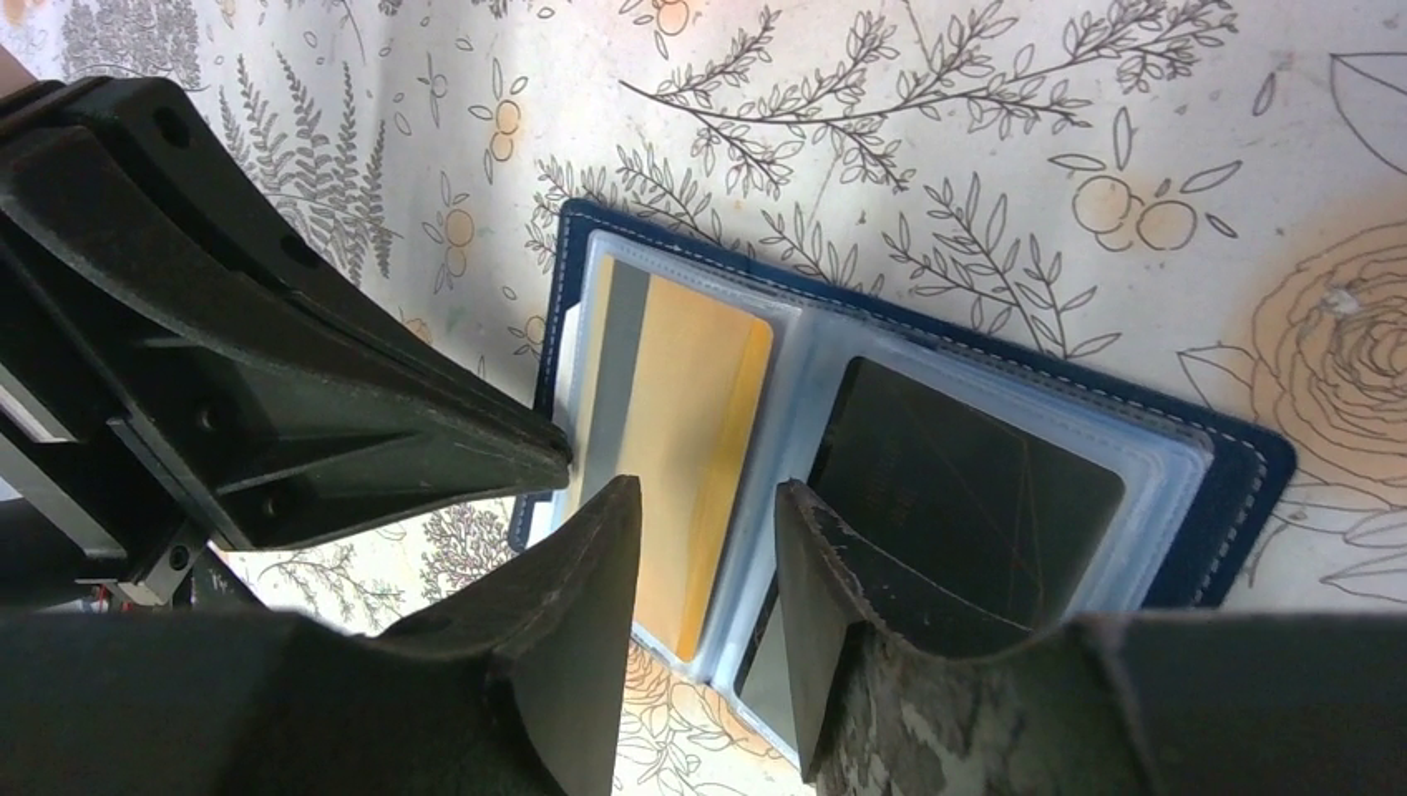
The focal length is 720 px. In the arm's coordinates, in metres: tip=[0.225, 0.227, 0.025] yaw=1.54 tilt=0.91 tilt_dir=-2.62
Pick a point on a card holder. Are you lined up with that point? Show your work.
Card holder: pixel (735, 380)
Going straight down, the gripper lands at: (731, 485)
Gap right in the image ≈ 0.001 m
Gap up in the image ≈ 0.023 m
Image right, in the arm's axes = (cos(yaw), sin(yaw)) = (cos(1.54), sin(1.54)) = (0.031, 1.000)
Image up, in the arm's axes = (-sin(yaw), cos(yaw)) = (-1.000, 0.031)
Move = gap right * image right + gap up * image up = 0.001 * (0.031, 1.000) + 0.023 * (-1.000, 0.031) = (-0.023, 0.002) m
Target = tip + move = (0.225, 0.227) + (-0.023, 0.002) = (0.202, 0.229) m
Distance to move = sqrt((-0.023)^2 + 0.002^2) = 0.023 m
Lined up (within 0.02 m)? 0.023 >= 0.02, so no
